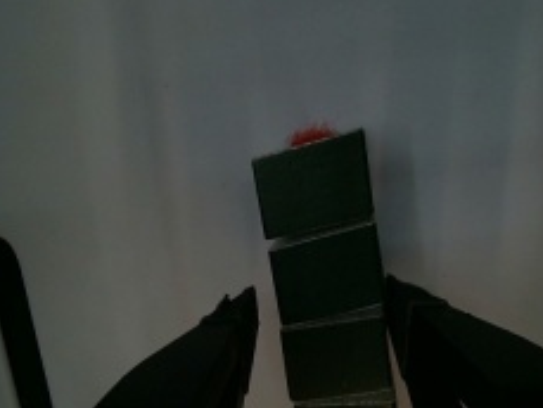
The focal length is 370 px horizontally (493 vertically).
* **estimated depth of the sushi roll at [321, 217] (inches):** 4.7
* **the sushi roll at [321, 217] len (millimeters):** 36
